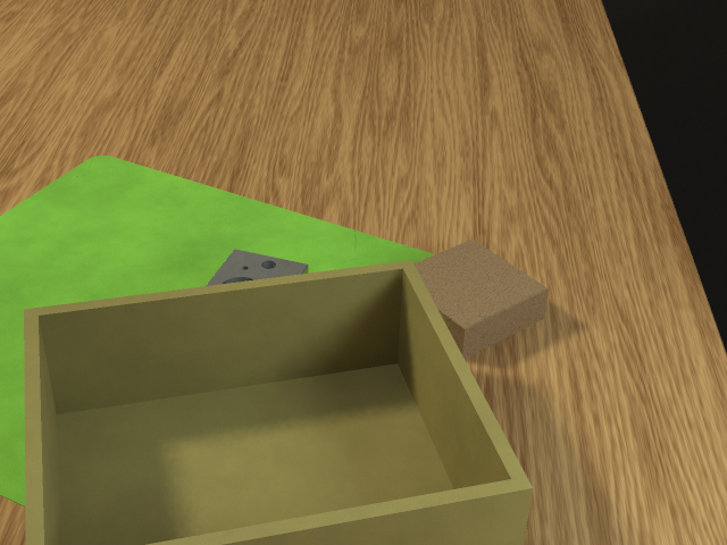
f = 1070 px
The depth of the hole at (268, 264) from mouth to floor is 5 millimeters.
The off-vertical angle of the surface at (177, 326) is 0°.
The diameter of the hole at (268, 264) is 10 millimeters.
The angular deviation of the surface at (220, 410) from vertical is 90°.
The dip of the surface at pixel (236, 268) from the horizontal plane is 1°.
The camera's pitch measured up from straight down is 55°.
